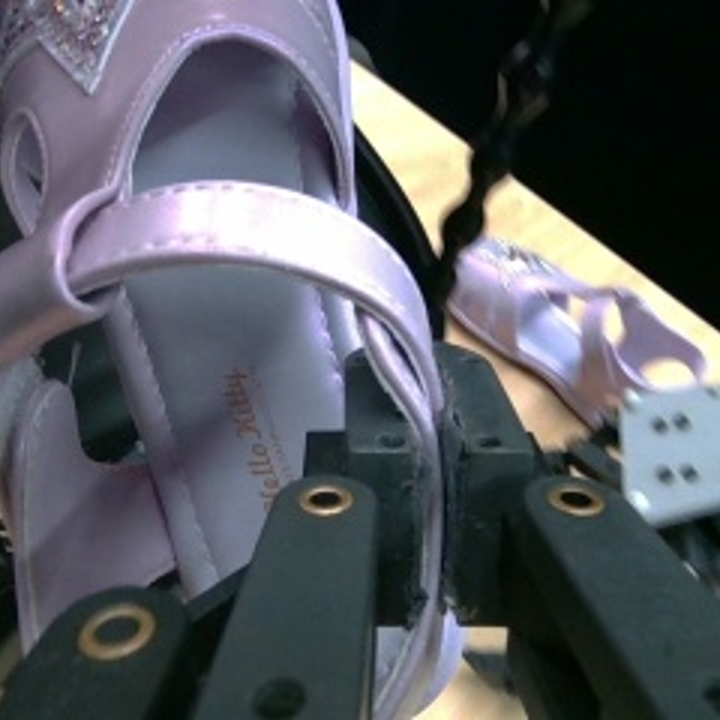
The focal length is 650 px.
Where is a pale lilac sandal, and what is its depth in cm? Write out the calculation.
Location: (511, 304)
Endpoints: (538, 373), (602, 290)
Size in pixels = sqrt((602 - 538)^2 + (373 - 290)^2) = 105 px
Real size ≈ 5.9 cm
Depth = focal length * real size / size in pixels = 650 * 5.9 / 105 = 36.5 cm
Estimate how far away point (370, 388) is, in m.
0.095
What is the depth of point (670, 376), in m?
0.368
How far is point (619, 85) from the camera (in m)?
0.962
